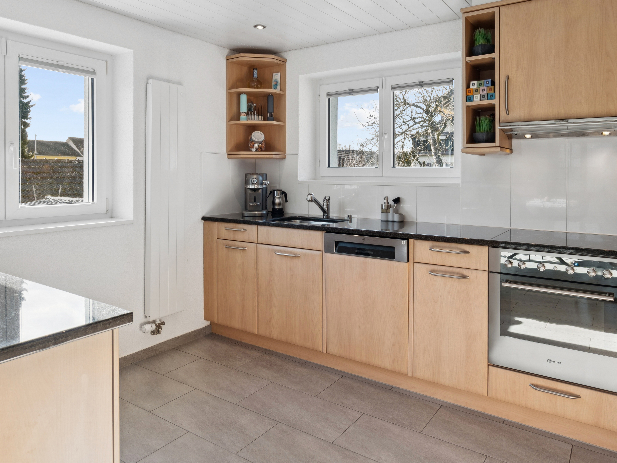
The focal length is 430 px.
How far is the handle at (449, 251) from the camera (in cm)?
227.2
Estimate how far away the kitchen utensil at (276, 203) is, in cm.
337.0
